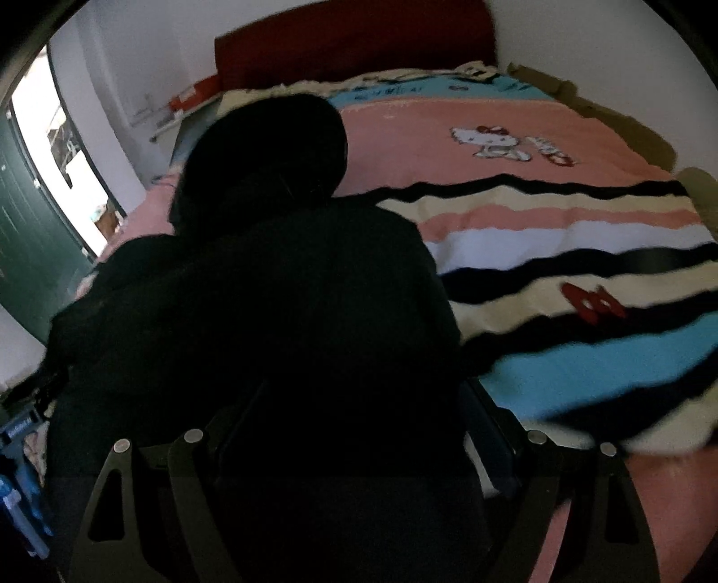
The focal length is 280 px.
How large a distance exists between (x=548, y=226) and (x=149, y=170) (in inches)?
61.24

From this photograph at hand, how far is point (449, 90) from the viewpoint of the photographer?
0.733m

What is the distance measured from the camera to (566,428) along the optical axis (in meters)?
0.125

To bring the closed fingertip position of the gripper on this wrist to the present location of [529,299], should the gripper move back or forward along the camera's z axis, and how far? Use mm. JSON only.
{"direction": "forward", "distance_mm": 85}

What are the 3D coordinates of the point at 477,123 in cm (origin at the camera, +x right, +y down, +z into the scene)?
(26.5, -43.5, 51.9)

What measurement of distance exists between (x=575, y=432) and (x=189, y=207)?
0.475 m

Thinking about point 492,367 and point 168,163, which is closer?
point 492,367

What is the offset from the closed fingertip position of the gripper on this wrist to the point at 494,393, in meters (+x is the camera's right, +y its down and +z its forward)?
(0.080, 0.019, 0.027)

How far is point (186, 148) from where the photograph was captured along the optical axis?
1.056m

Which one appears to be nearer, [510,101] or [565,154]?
[565,154]

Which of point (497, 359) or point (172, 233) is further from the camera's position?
point (172, 233)

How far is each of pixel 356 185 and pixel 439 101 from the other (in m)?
0.562

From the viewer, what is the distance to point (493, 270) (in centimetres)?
25.3

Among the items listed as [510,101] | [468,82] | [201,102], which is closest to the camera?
[510,101]

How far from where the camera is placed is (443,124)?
0.525m

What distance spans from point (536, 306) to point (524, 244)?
3.70 inches

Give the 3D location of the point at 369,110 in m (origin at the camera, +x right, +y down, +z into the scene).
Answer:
(0.008, -0.567, 0.659)

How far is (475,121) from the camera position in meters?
0.529

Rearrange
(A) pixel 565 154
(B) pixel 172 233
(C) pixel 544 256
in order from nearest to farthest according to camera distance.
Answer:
(C) pixel 544 256
(B) pixel 172 233
(A) pixel 565 154

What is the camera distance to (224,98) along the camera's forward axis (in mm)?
1027

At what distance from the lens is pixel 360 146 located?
494 mm

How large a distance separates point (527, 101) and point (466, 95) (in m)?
0.212

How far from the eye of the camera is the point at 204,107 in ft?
3.263

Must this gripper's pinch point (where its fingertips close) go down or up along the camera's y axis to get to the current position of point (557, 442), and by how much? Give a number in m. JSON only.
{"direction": "down", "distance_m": 0.048}

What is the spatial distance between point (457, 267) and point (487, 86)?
0.994 metres

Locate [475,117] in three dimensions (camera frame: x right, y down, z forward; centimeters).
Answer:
(27.5, -47.6, 54.4)

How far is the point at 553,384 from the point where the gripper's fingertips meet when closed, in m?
0.120
